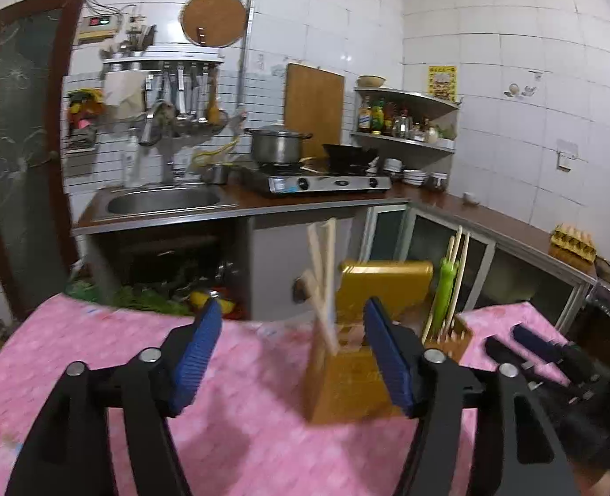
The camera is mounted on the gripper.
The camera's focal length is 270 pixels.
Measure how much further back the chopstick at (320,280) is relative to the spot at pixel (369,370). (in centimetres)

4.1

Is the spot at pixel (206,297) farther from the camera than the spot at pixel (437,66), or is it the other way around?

spot at pixel (437,66)

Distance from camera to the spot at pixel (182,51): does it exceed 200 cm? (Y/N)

N

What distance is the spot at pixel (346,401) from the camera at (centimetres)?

23.5

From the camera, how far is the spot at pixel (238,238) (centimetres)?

104.8

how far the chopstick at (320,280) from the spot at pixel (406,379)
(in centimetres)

18.5

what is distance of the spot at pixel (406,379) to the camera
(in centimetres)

7.4

